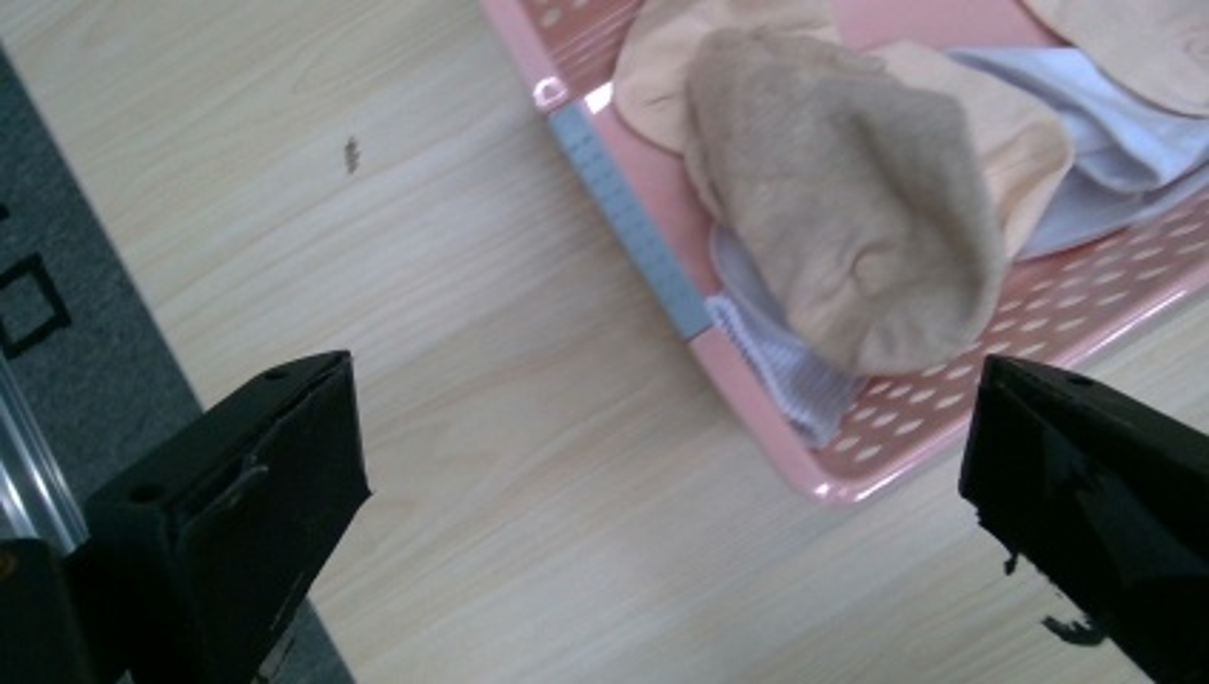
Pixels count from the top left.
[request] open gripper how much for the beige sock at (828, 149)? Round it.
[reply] Roughly 8 centimeters.
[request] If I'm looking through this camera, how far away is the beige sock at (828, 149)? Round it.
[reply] Roughly 21 centimeters.
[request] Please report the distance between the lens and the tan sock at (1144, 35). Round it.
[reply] Roughly 26 centimeters.
